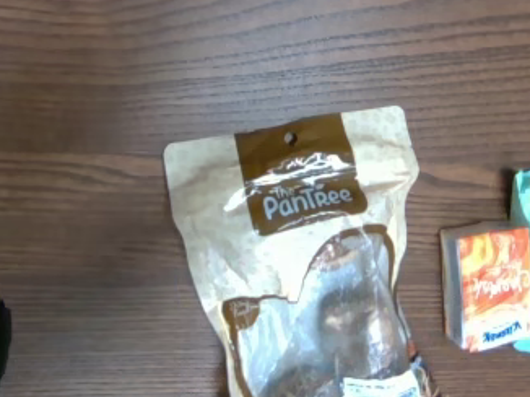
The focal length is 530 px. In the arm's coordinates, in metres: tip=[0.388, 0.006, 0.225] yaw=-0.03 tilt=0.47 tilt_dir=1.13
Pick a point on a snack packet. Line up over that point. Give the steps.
Snack packet: pixel (286, 191)
Where the gripper would land: (202, 179)
Error right in the image ≈ 0.048 m
Error up in the image ≈ -0.006 m
Image right, in the arm's axes = (cos(yaw), sin(yaw)) = (cos(-0.03), sin(-0.03)) = (1.000, -0.030)
Image up, in the arm's axes = (-sin(yaw), cos(yaw)) = (0.030, 1.000)
Move = error right × image right + error up × image up = 0.048 × (1.000, -0.030) + (-0.006) × (0.030, 1.000) = (0.048, -0.007) m
Goal = tip + move = (0.388, 0.006) + (0.048, -0.007) = (0.436, -0.001) m
Length of the move = √(0.048² + (-0.007)²) = 0.049 m
Lined up before the move (within 0.02 m)? 0.049 ≥ 0.02, so no
